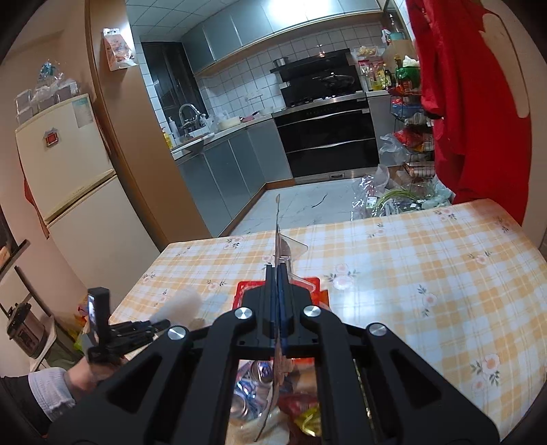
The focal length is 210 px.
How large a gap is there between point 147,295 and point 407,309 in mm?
679

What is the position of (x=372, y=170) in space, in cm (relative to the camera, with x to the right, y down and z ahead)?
(95.3, -46.9, 183.8)

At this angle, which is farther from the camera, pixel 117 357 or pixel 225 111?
pixel 225 111

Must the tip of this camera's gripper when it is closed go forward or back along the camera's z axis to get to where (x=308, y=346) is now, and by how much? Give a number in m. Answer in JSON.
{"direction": "back", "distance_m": 0.062}

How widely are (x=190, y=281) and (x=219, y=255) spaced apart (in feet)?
0.398

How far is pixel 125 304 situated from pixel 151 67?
253.2 cm

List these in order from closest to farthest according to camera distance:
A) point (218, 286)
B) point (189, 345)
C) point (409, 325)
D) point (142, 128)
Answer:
point (189, 345), point (409, 325), point (218, 286), point (142, 128)

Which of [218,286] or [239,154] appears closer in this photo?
[218,286]

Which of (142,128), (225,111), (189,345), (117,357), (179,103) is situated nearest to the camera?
(189,345)

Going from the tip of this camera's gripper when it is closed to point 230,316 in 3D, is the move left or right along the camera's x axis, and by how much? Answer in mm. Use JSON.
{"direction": "left", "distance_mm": 18}

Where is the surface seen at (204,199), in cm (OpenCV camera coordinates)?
(-50.7, -14.2, 147.2)

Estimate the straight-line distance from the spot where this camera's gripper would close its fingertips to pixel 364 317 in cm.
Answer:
26.2

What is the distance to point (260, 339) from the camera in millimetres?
71

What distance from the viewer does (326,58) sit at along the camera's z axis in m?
1.696

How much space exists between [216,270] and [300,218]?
113.9 cm

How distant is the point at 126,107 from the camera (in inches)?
31.45

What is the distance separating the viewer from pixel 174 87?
6.640ft

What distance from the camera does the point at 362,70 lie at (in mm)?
1642

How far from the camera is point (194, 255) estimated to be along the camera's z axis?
0.660 m

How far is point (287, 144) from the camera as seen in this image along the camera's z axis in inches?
78.25

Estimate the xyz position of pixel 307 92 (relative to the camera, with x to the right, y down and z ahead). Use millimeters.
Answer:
(362, -1370, 1961)

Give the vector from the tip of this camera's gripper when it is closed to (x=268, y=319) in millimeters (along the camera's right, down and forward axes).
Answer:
(-4, 6, -48)

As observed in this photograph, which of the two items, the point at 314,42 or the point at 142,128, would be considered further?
the point at 314,42

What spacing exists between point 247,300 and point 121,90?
50.09 inches

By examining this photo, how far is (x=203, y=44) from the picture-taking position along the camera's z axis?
1.774 meters

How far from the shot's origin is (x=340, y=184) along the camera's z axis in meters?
1.899

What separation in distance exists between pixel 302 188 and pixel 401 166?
3.460ft
